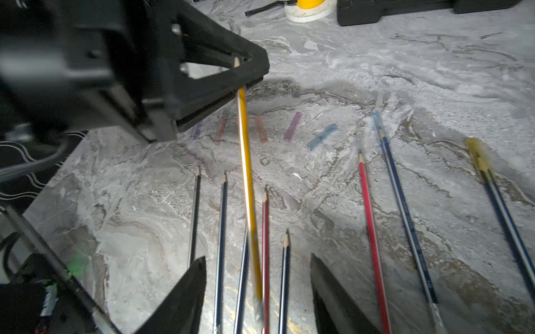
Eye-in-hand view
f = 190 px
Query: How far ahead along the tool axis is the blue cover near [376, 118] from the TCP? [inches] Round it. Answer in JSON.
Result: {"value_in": 7}
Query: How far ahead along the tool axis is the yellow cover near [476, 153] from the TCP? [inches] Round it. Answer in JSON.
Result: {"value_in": 5}
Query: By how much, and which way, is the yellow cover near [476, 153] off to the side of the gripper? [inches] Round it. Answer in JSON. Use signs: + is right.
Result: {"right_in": 9}
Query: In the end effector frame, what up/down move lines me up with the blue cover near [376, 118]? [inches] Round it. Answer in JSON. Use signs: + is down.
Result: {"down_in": -1}
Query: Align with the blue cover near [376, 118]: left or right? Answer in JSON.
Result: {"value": "right"}
